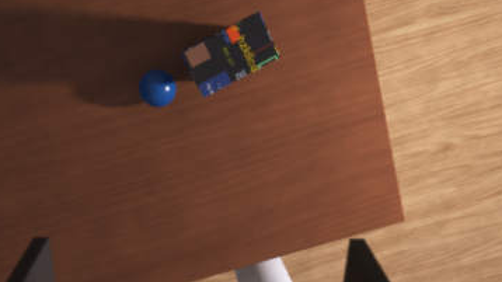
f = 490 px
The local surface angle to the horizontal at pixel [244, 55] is 0 deg.
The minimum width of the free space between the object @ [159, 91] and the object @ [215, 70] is 2.3 cm.
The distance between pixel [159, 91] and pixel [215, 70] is 21.7 cm.
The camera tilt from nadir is 13 deg.
